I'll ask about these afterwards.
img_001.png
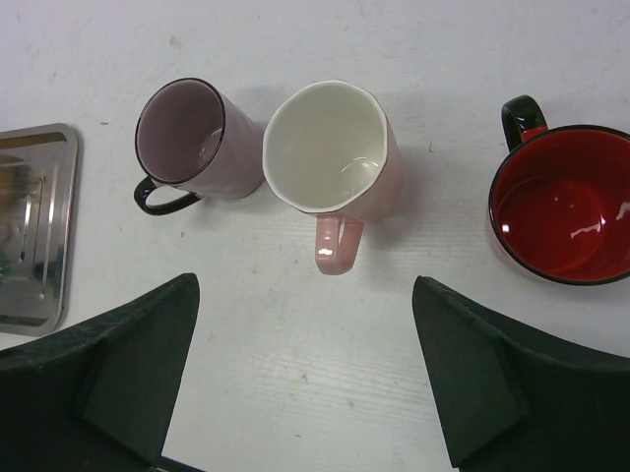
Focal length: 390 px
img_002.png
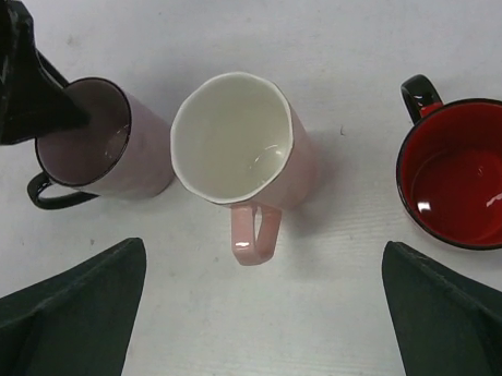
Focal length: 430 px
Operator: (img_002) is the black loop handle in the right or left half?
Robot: left
